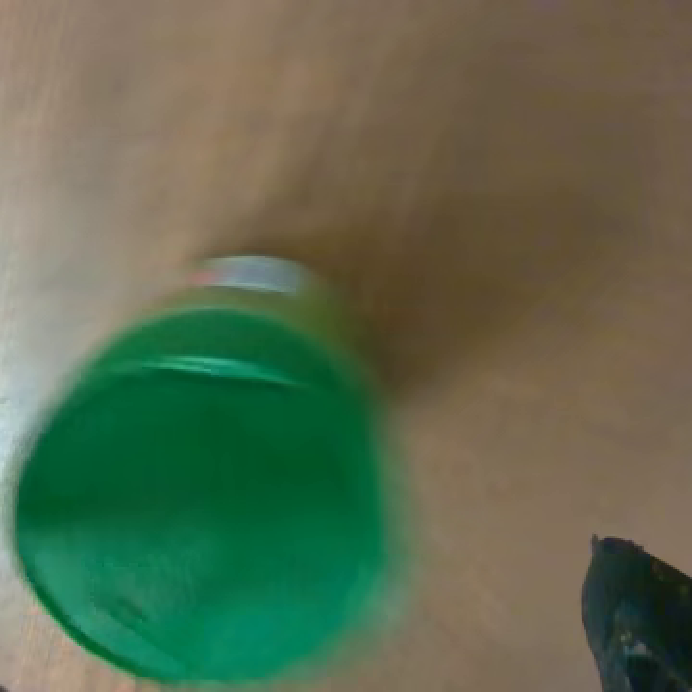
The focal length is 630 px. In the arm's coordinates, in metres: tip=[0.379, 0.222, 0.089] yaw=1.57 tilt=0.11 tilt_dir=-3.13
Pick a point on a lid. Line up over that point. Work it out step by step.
Lid: at (198, 491)
Spot straight below the gripper: (259, 543)
Error right in the image ≈ -0.010 m
Error up in the image ≈ 0.009 m
Image right, in the arm's axes = (cos(yaw), sin(yaw)) = (cos(1.57), sin(1.57)) = (0.001, 1.000)
Image up, in the arm's axes = (-sin(yaw), cos(yaw)) = (-1.000, 0.001)
Move = error right × image right + error up × image up = -0.010 × (0.001, 1.000) + 0.009 × (-1.000, 0.001) = (-0.009, -0.010) m
Goal = tip + move = (0.379, 0.222) + (-0.009, -0.010) = (0.370, 0.212) m
Distance to move = √((-0.009)² + (-0.010)²) = 0.013 m
Lined up before moving (within 0.02 m)? 0.013 < 0.02, so yes
